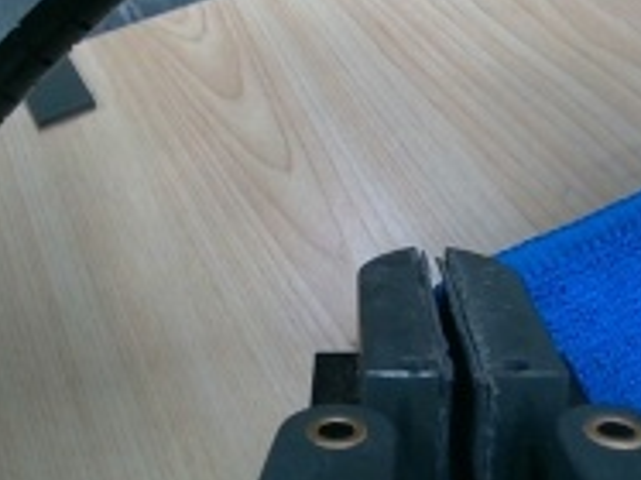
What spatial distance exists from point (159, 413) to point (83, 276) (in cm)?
5.3

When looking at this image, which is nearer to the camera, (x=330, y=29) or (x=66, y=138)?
(x=66, y=138)

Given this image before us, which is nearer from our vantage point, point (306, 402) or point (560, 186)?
point (306, 402)

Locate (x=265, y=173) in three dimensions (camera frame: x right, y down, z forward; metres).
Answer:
(-0.017, -0.021, 0.241)

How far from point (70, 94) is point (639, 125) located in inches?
7.65

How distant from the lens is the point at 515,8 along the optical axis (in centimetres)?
28.3

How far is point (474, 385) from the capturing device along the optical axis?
0.252ft

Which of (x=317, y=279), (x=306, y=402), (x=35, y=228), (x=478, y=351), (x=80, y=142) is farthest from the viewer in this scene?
(x=80, y=142)

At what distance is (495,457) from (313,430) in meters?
0.02

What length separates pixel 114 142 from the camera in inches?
10.02

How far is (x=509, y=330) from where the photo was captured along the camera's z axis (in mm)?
84

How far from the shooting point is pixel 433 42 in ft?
0.90

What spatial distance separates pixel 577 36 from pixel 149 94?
0.513 ft

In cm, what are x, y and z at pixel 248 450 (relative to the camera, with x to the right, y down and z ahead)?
(-1.7, 5.2, 18.3)

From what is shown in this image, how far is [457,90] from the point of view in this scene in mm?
257

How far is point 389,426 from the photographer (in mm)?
70

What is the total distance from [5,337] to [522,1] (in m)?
0.22

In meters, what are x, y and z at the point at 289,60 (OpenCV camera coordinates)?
(-0.011, -0.065, 0.274)

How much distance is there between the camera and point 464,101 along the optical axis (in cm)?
25.4

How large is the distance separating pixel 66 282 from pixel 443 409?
0.17 m

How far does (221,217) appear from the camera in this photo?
23.1cm

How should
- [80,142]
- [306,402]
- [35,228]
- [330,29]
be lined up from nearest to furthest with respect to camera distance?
1. [306,402]
2. [35,228]
3. [80,142]
4. [330,29]

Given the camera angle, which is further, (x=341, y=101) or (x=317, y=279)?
(x=341, y=101)
